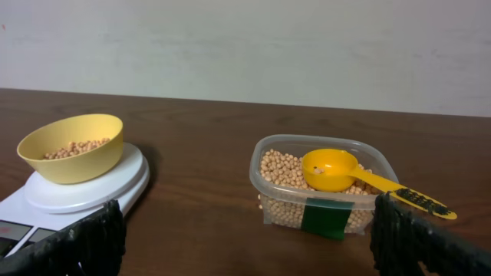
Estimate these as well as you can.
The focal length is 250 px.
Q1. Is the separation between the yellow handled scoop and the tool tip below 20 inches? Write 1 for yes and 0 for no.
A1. 1

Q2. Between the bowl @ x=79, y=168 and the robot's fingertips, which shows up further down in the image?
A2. The robot's fingertips.

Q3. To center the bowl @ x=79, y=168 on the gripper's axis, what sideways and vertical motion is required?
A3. Left 7.4 inches and down 3.1 inches.

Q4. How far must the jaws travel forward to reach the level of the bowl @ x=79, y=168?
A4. 6.6 inches.

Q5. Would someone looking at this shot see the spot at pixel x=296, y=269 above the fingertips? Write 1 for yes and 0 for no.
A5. 0.

